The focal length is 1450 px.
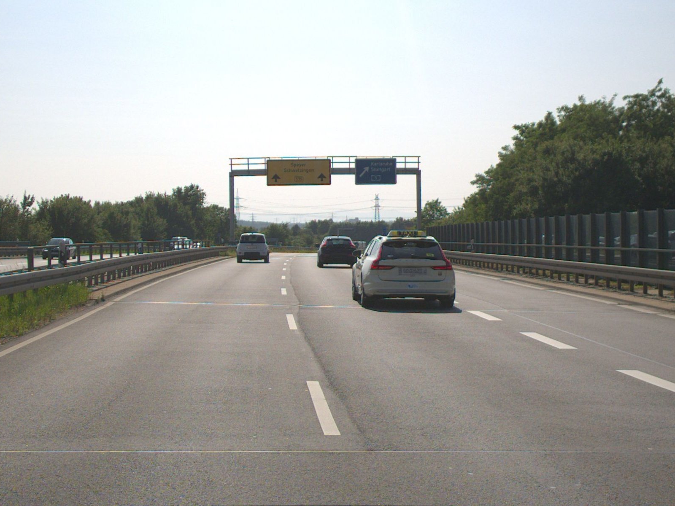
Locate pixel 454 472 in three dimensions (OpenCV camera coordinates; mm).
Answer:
(754, 1399, 9297)

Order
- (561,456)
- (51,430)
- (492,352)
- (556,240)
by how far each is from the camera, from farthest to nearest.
(556,240), (492,352), (51,430), (561,456)

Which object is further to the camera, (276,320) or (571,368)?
(276,320)

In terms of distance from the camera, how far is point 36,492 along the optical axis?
834cm

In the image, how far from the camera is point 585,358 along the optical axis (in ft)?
59.9

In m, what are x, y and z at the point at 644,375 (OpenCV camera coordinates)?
(3.40, 1.35, 16.08)

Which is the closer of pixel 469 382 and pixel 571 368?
pixel 469 382

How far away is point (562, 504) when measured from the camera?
8.24 m

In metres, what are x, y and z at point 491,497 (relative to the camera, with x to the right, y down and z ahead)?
(0.89, 1.41, 8.39)

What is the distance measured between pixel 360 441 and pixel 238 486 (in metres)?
1.93

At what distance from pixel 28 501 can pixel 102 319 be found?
54.5ft

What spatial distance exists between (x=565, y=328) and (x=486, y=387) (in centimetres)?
941

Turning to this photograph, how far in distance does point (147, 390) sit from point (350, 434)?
3.59 metres

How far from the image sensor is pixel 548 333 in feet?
73.2

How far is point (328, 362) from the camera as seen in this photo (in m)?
17.1

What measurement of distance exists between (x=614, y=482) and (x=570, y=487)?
0.36 metres

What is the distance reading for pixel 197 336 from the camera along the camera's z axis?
20.6 metres

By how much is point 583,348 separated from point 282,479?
11.4 metres

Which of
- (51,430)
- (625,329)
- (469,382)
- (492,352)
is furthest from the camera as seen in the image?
(625,329)

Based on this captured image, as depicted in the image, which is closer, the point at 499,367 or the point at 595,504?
the point at 595,504

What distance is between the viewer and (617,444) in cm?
1065

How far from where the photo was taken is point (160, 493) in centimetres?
842

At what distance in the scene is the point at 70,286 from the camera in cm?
2876
